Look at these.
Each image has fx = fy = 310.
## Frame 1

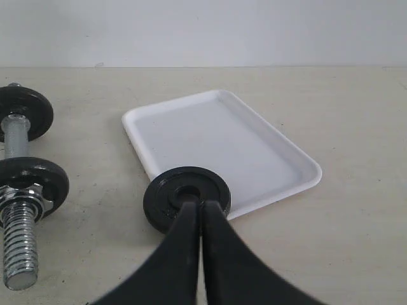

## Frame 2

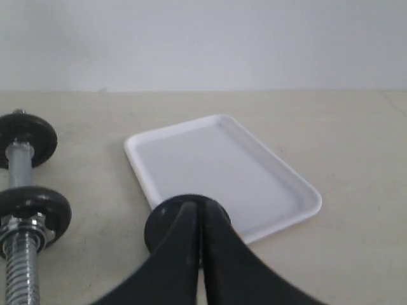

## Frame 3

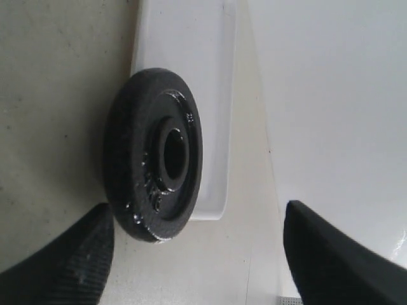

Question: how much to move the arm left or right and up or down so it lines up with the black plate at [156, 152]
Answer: left: 2.1 cm, up: 1.3 cm

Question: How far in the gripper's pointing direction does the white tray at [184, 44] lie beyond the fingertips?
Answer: about 15.2 cm

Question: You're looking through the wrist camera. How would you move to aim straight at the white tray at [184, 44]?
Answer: left: 1.1 cm, up: 5.5 cm

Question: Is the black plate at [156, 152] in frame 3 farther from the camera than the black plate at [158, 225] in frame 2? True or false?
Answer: false

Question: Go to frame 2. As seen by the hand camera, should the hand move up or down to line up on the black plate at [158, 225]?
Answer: down

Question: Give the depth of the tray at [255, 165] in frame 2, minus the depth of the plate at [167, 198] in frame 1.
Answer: 13.5 cm

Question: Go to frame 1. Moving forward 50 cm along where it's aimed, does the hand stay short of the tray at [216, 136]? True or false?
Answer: false

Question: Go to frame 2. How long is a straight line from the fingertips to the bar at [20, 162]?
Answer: about 35.4 cm

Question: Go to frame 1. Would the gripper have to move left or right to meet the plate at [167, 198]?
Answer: left

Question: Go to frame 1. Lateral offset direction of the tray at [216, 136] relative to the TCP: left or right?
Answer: right

